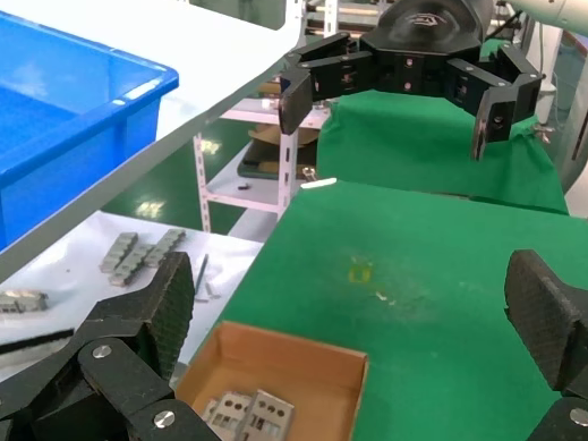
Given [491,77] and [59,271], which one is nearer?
[491,77]

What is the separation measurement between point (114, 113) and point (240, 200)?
1464 mm

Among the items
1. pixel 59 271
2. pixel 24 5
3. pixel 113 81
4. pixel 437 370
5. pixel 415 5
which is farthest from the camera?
pixel 59 271

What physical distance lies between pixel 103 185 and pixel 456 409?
1.458 ft

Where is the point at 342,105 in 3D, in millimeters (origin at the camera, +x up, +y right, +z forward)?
(332, 143, 1438)

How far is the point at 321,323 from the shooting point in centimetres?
65.4

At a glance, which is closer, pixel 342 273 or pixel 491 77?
pixel 491 77

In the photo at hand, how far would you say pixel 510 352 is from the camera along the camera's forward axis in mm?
621

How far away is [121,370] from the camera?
0.330 ft

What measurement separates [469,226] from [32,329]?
73.0 centimetres

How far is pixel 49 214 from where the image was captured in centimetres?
34.1

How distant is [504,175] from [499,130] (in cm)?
126.4

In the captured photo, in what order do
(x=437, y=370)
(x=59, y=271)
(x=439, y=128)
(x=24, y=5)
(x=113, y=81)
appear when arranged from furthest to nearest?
(x=439, y=128)
(x=59, y=271)
(x=24, y=5)
(x=437, y=370)
(x=113, y=81)

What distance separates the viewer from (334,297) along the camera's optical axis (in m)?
0.697

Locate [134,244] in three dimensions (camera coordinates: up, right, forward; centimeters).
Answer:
(-4.5, -29.8, 93.5)

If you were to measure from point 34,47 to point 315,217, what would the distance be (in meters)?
0.517

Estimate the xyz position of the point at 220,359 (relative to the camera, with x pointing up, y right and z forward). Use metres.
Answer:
(-0.165, -0.086, 0.582)

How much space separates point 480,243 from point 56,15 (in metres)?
0.729

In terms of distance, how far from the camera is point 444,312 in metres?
0.677

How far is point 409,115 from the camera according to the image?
137.6cm

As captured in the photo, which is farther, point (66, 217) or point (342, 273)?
point (342, 273)

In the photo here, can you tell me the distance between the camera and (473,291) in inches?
28.12

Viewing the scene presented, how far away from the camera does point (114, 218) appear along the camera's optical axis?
3.379ft
